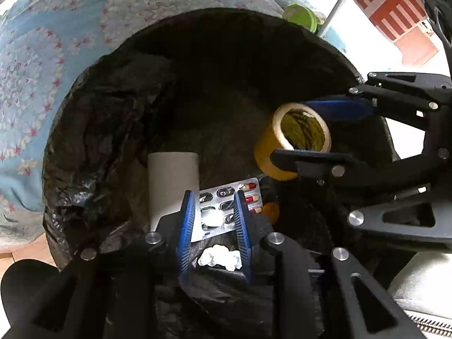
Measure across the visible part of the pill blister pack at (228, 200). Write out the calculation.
Real size ~ 5.0 cm
Opposite edges: (224, 184), (234, 224)
Size in pixels = sqrt((234 - 224)**2 + (224 - 184)**2) = 41 px
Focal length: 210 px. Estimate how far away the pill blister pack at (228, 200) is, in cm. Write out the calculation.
Distance from the camera = focal length * real size / size in pixels = 210 * 5.0 / 41 = 25.6 cm
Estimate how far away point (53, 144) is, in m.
0.07
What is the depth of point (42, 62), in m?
0.24
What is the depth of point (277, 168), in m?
0.14
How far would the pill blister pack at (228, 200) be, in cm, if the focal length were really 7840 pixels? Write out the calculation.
Distance from the camera = focal length * real size / size in pixels = 7840 * 5.0 / 41 = 956.1 cm
